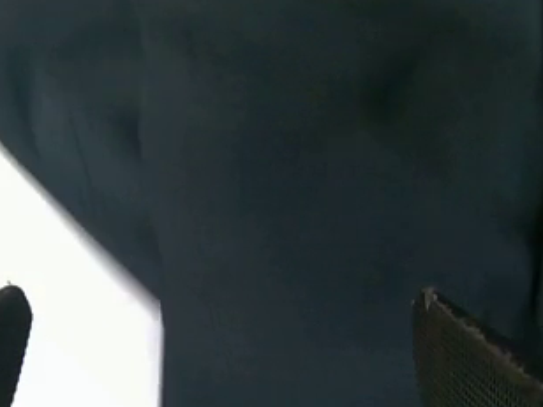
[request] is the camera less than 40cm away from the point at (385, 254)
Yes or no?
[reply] yes
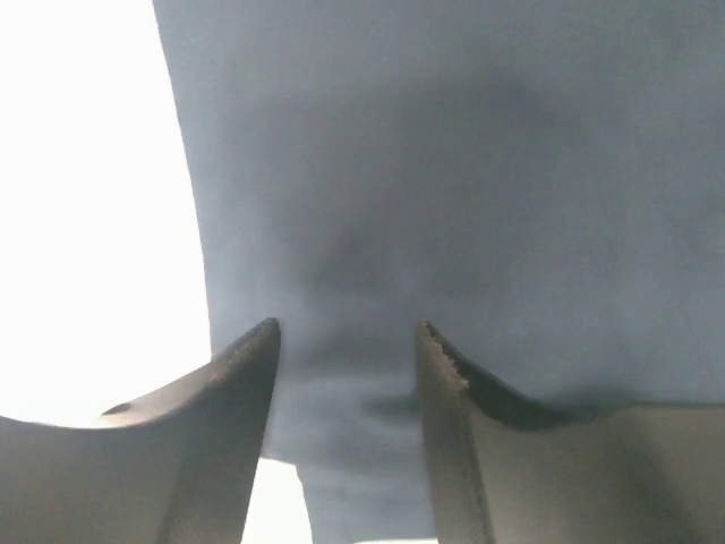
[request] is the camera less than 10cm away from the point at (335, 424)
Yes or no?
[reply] no
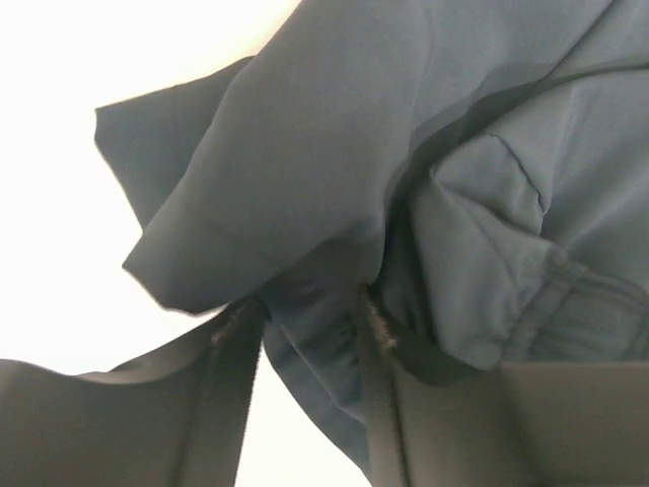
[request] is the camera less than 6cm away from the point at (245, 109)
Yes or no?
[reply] no
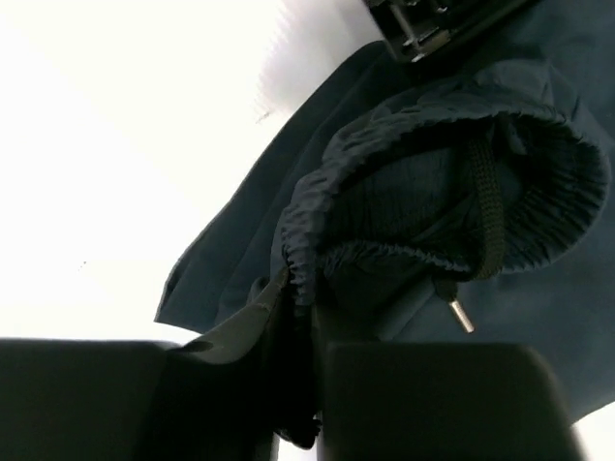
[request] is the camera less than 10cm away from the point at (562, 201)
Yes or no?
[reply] no
